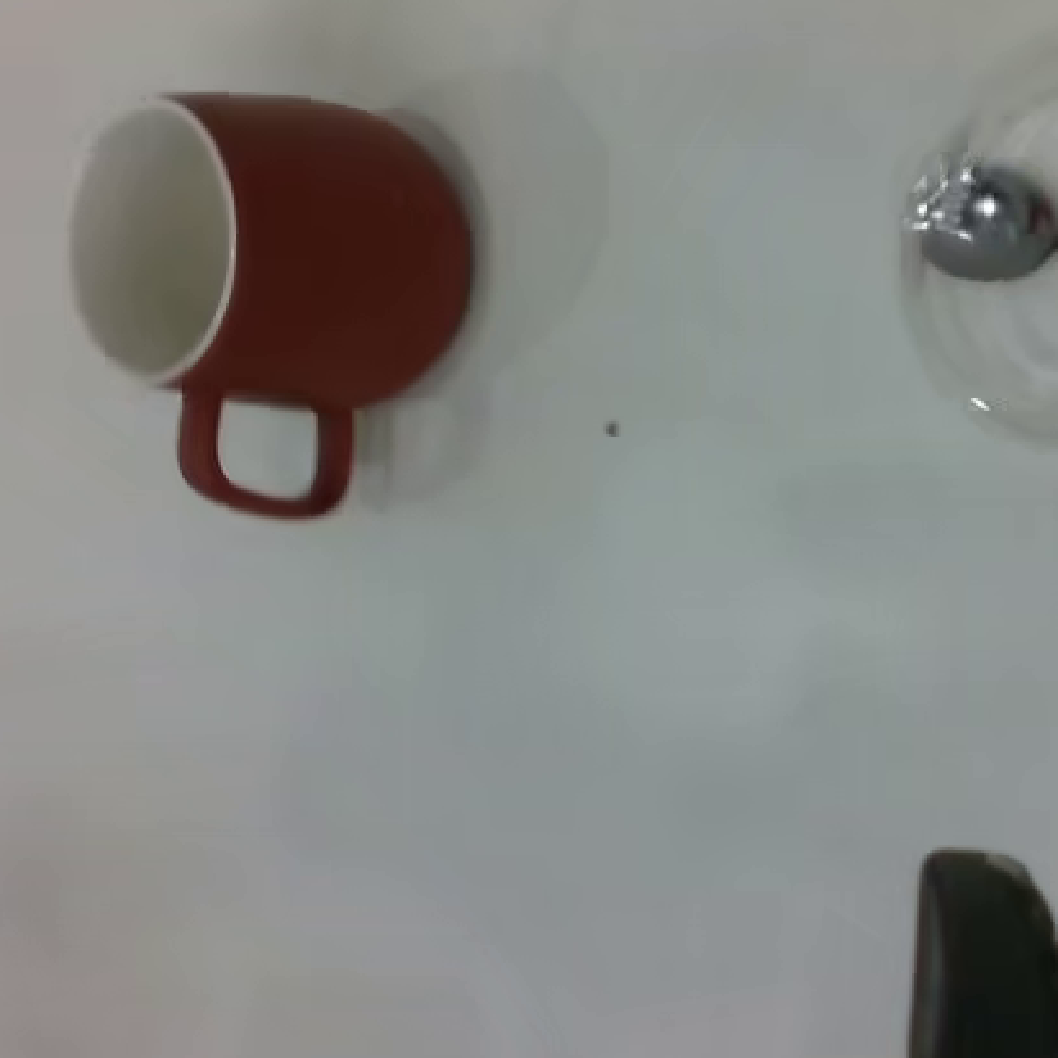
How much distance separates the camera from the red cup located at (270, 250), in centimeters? 41
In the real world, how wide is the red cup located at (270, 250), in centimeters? 11
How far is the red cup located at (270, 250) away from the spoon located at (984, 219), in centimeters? 18
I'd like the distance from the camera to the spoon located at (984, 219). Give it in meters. 0.36
